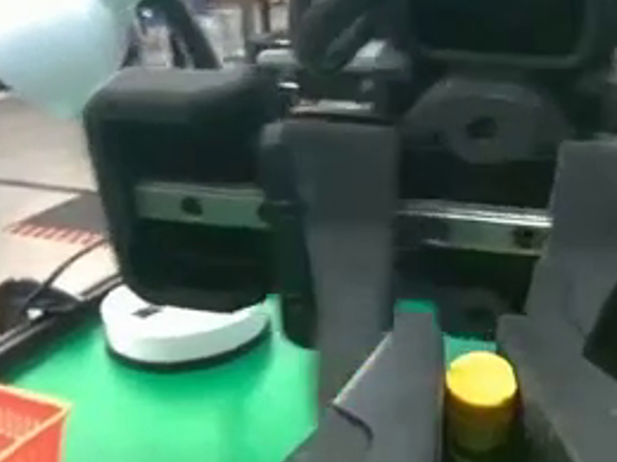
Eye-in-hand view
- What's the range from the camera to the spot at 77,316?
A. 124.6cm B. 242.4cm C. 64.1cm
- C.
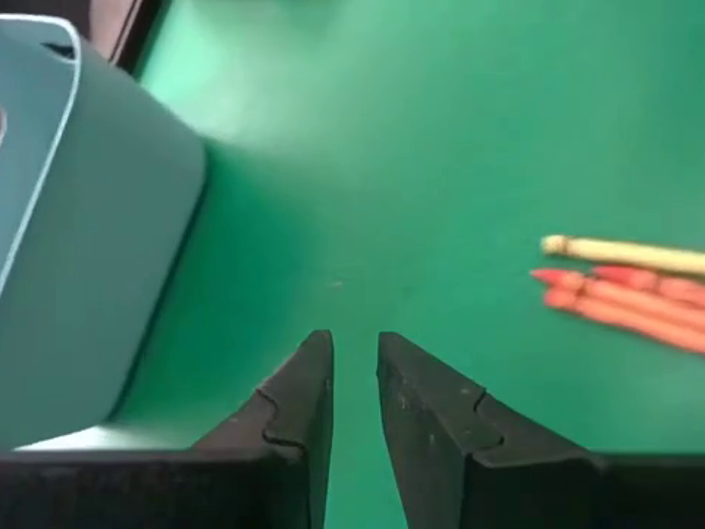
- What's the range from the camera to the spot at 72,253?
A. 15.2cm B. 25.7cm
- B.
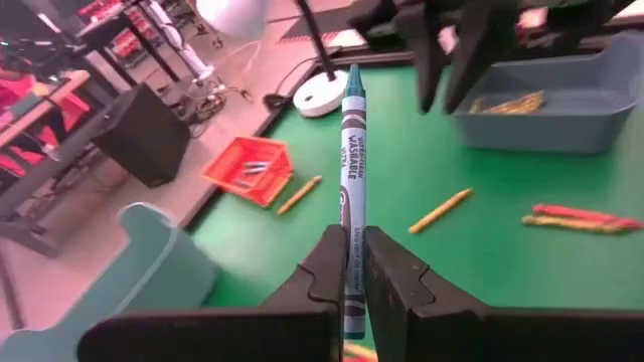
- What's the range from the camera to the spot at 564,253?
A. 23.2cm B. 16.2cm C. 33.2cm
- C.
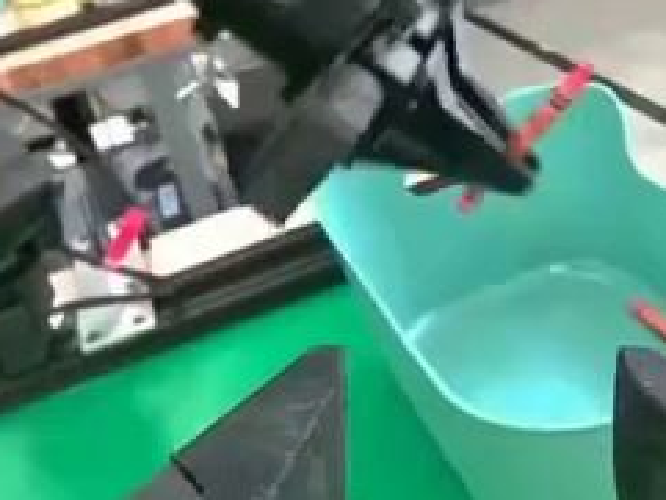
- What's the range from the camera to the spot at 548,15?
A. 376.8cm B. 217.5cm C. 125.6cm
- A.
